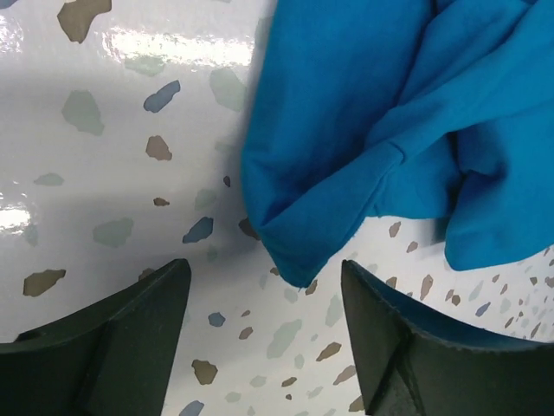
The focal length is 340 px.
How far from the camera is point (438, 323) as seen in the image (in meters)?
0.078

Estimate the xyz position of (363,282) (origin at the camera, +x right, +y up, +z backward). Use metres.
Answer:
(0.026, -0.023, -0.111)

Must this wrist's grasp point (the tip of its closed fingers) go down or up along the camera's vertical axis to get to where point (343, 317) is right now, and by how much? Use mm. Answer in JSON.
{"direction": "down", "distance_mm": 43}

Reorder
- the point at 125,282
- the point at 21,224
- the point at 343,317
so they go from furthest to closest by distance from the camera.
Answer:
the point at 343,317 > the point at 125,282 > the point at 21,224

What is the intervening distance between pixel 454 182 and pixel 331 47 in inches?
4.54

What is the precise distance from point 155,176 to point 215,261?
0.048 meters

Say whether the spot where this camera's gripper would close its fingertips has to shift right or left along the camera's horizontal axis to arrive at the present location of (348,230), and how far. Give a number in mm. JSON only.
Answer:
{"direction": "right", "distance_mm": 33}

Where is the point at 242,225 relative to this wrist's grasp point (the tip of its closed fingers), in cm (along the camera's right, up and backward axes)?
(-1.1, 1.7, -1.2)

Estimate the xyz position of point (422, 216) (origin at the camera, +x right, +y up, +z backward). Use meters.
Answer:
(0.083, -0.003, -0.200)

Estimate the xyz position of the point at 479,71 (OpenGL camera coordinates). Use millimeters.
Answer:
(84, 59, -142)

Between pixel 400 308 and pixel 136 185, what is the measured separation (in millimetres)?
105

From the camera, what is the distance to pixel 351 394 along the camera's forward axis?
242mm

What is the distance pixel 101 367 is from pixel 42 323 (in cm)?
8.1

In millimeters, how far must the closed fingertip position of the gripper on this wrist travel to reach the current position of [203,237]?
30

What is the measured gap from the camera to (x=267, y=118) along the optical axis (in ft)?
0.467

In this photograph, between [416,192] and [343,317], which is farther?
[343,317]

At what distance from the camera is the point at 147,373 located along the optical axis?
9.8cm

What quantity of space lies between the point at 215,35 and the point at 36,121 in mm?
71

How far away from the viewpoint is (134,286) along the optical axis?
0.352 feet

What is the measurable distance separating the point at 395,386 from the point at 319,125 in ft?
0.363

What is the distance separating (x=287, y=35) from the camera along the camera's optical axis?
137mm

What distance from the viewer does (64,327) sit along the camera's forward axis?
7.6 cm

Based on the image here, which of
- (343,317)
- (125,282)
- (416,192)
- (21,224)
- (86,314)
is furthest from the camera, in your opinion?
(343,317)

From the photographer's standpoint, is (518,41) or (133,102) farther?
(518,41)

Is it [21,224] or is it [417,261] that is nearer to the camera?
[21,224]

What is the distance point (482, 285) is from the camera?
0.283 meters

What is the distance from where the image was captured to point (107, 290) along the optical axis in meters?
0.140
